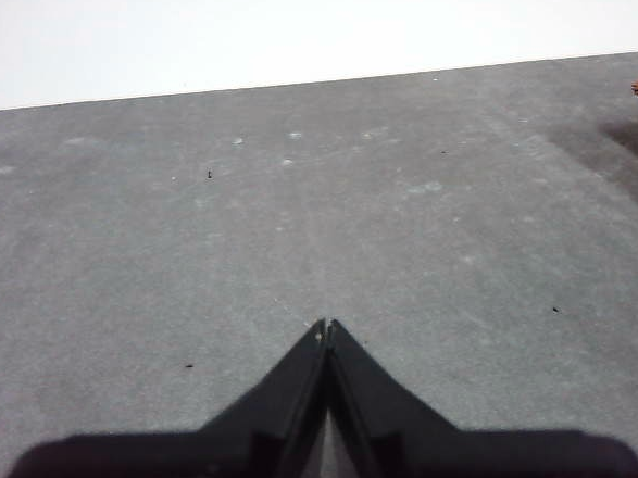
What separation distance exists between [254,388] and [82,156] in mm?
506

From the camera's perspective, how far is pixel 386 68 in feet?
2.365

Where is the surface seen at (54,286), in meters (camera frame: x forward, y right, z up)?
(0.343, -0.181, -0.032)

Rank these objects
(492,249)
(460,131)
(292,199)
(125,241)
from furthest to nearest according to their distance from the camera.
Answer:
(460,131)
(292,199)
(125,241)
(492,249)

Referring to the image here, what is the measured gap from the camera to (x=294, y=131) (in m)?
0.559

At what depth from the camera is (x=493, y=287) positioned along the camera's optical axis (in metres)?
0.320

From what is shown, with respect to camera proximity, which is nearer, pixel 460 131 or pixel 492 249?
pixel 492 249

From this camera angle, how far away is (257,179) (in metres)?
0.463

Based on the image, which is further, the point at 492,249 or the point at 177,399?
the point at 492,249

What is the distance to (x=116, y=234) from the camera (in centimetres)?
39.5

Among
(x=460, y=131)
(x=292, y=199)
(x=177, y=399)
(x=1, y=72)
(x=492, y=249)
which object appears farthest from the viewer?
(x=1, y=72)

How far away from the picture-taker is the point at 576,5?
720 mm

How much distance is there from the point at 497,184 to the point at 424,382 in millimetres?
239

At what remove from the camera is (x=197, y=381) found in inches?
10.54

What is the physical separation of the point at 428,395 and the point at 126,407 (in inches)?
6.08

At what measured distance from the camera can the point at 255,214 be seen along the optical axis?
41.1 centimetres

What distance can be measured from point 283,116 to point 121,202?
0.240 meters

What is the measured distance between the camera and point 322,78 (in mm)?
712

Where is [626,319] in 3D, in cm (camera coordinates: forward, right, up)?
(29.0, 18.1, -4.8)

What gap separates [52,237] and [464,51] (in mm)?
606

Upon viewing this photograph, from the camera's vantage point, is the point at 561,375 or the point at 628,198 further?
the point at 628,198

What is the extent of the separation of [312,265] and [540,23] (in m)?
0.604

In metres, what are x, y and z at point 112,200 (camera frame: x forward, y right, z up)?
(0.443, -0.183, 0.034)
